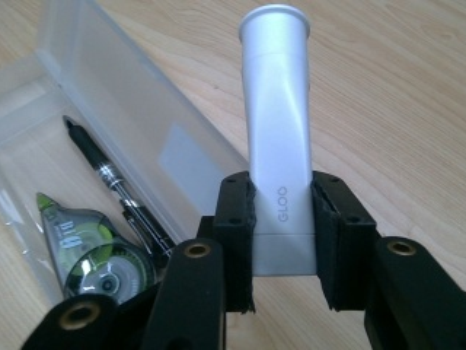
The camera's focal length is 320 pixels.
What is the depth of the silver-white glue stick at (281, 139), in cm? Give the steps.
Real size ~ 2.0 cm
Opposite edges: (249, 141), (309, 139)
Size in the image = sqrt((309 - 249)**2 + (141 - 139)**2) = 60 px
Distance = focal length * real size / size in the image = 320 * 2.0 / 60 = 10.7 cm
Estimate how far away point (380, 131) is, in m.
0.239
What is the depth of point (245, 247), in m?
0.076
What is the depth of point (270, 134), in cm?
10.6
